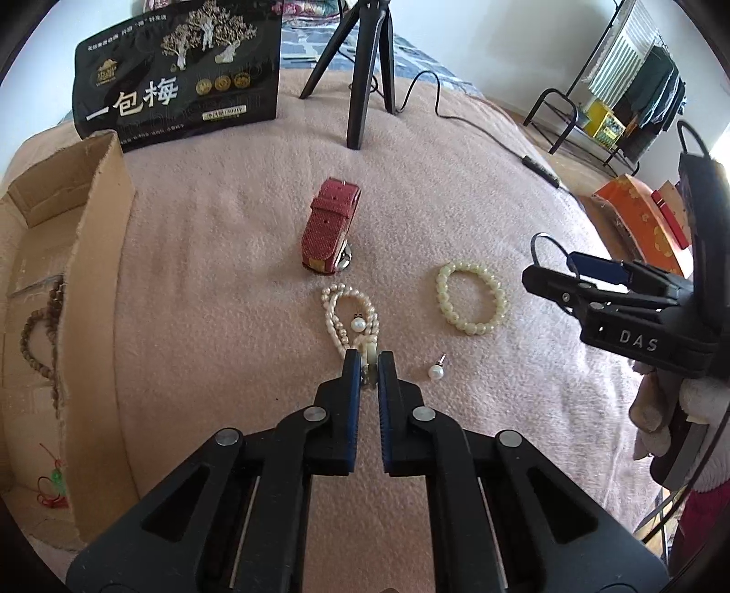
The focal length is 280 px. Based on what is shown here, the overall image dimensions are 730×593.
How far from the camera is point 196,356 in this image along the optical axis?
13.2 cm

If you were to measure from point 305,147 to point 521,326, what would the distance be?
247mm

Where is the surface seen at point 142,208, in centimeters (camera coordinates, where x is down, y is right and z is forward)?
(-6.4, -18.1, 16.7)

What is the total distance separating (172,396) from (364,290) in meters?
0.13

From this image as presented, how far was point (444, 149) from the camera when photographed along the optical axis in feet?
0.98

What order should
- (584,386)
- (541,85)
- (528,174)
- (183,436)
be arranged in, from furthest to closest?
(541,85), (528,174), (584,386), (183,436)

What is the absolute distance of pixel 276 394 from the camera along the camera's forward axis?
13.5cm

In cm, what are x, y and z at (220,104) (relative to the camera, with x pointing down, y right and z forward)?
(-18.4, -14.7, 21.0)

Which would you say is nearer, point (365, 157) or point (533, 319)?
point (533, 319)

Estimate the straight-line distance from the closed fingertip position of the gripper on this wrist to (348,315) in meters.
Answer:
0.04

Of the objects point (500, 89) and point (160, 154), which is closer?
point (160, 154)

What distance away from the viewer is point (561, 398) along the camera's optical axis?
0.563 feet

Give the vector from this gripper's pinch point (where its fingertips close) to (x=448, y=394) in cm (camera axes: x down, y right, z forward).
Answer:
(2.9, 5.0, 2.5)

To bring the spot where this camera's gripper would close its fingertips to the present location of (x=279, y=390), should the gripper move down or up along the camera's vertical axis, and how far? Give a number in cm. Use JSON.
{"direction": "down", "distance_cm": 1.9}

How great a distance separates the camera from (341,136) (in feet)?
0.87

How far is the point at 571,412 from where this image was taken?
168 millimetres

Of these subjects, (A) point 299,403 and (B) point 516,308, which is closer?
(A) point 299,403

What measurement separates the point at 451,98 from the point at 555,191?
245 millimetres

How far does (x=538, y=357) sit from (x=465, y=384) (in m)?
0.07

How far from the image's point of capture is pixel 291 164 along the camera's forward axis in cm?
22.2

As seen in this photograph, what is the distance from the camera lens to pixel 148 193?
0.17 meters

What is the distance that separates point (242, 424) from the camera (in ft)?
0.40

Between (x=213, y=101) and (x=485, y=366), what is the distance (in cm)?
33.4

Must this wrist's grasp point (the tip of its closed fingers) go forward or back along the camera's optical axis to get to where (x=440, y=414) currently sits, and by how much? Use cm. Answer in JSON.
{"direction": "back", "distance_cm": 5.1}

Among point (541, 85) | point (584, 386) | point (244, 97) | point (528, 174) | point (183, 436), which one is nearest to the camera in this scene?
point (183, 436)

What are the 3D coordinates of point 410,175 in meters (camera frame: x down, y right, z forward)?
(-0.108, 0.042, 0.253)

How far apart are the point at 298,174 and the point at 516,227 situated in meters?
0.21
